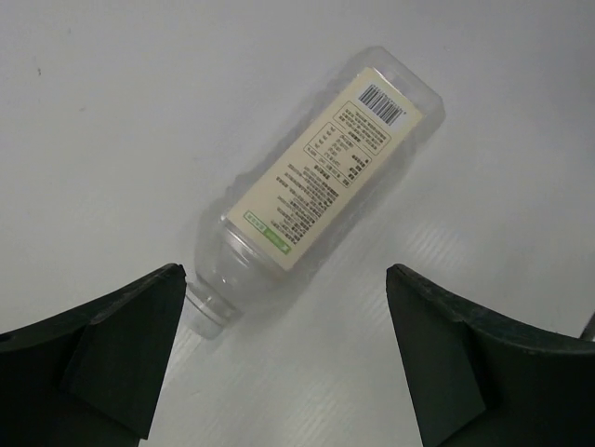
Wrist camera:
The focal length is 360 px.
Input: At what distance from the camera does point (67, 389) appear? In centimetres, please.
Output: roughly 7.6 centimetres
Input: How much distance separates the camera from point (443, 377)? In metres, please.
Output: roughly 0.092 metres
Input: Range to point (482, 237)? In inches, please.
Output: roughly 12.6 inches
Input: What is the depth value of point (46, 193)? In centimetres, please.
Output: roughly 29.3 centimetres
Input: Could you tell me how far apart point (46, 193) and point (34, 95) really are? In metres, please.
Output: roughly 0.087 metres
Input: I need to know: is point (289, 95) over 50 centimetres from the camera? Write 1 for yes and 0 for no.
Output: 0
